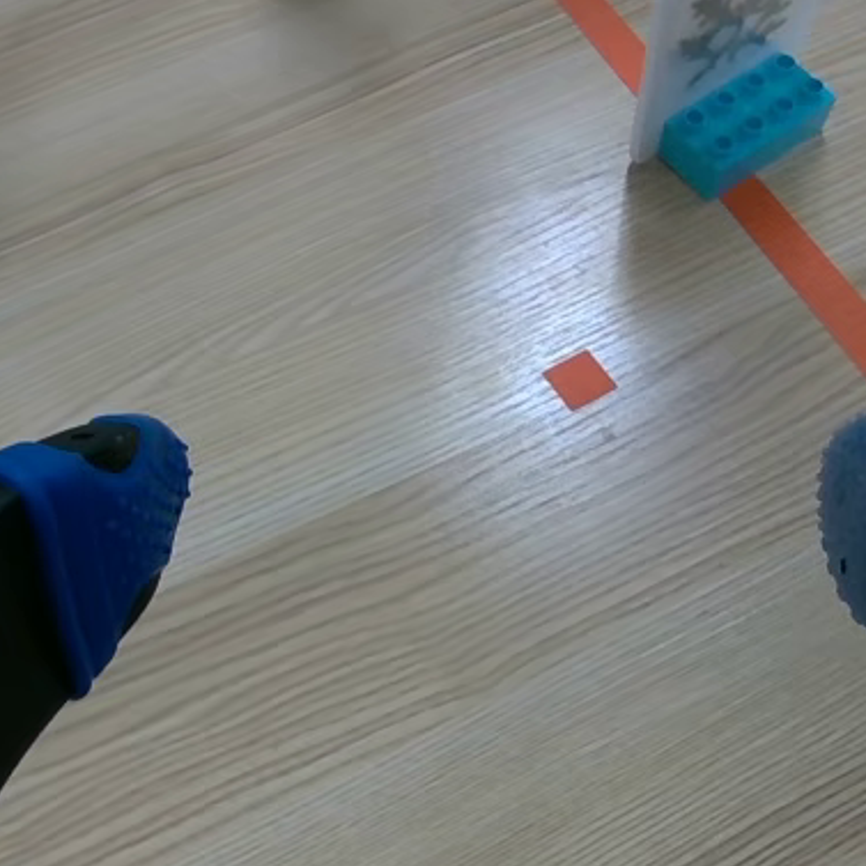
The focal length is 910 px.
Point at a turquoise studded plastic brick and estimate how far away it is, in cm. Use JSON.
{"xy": [775, 106], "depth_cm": 35.4}
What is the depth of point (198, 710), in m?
0.296
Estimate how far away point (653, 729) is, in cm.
28.2
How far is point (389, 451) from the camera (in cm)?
33.0
